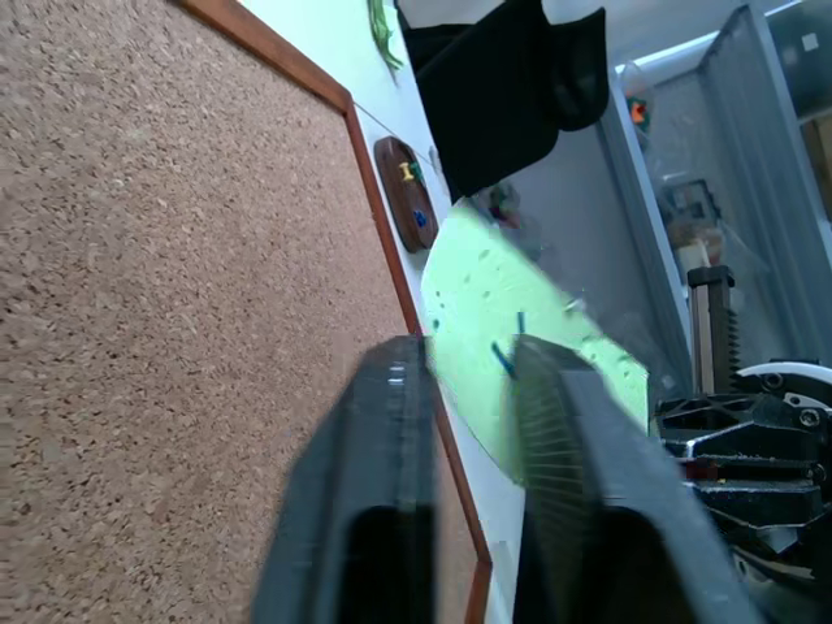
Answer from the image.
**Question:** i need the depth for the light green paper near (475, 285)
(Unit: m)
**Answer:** 0.122 m

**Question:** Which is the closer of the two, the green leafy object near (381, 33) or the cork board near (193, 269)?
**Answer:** the cork board

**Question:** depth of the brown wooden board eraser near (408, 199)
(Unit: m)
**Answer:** 0.391 m

